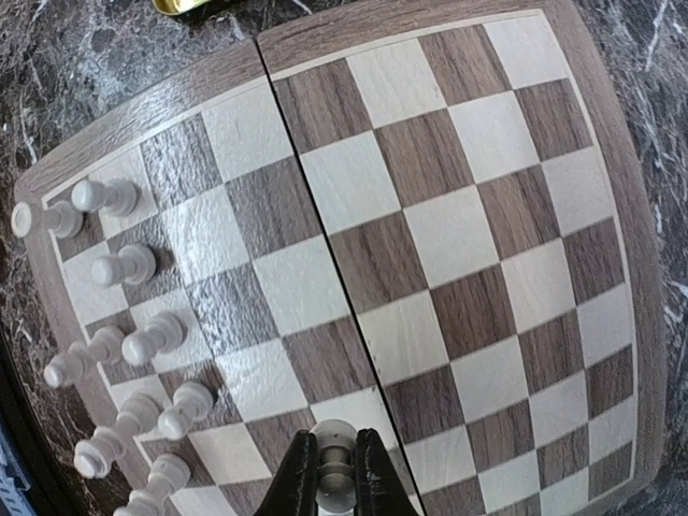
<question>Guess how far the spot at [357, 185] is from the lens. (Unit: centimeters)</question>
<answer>12.9 cm from the camera.</answer>
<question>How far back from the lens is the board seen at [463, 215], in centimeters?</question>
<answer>Somewhere near 12.8 cm.</answer>
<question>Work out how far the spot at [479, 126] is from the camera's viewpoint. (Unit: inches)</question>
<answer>4.9 in or so.</answer>
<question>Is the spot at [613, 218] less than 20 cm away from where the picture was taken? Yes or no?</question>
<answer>Yes</answer>
